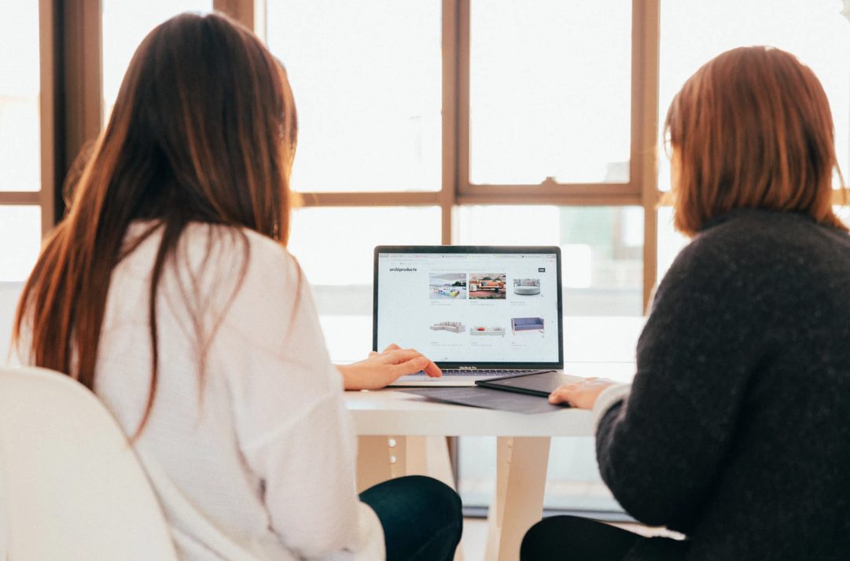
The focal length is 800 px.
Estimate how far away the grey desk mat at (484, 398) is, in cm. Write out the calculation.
Edges: (409, 389), (564, 409)
Physical span ≈ 25.7 cm
Span in pixels = sqrt((564 - 409)^2 + (409 - 389)^2) = 156 px
Distance from the camera = focal length * physical span / span in pixels = 800 * 25.7 / 156 = 131.8 cm
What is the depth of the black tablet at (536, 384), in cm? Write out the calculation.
Edges: (488, 388), (583, 378)
Physical span ≈ 17.3 cm
Span in pixels = sqrt((583 - 488)^2 + (388 - 378)^2) = 96 px
Distance from the camera = focal length * physical span / span in pixels = 800 * 17.3 / 96 = 144.2 cm
